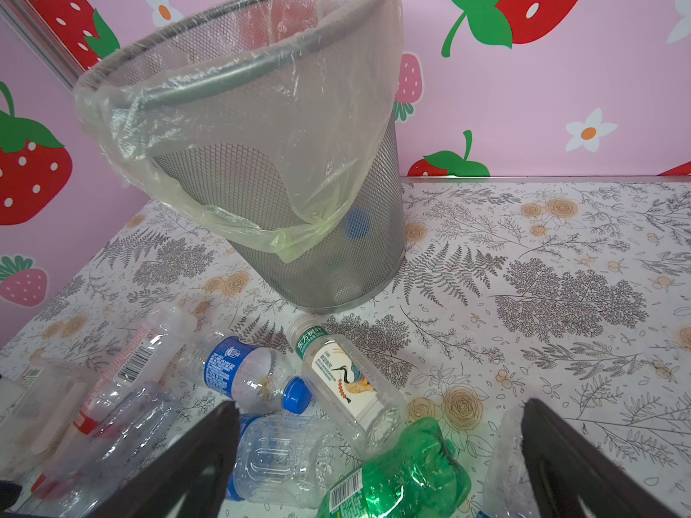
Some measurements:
> What is the two-direction offset between the gripper axis and the crushed green bottle at (402, 476)?
Options: right by 2 centimeters, down by 15 centimeters | right by 2 centimeters, up by 15 centimeters
right by 2 centimeters, down by 15 centimeters
> Along the viewing direction, how far away is the crushed green bottle at (402, 476)?
Options: 6 centimeters | 3 centimeters | 21 centimeters | 12 centimeters
21 centimeters
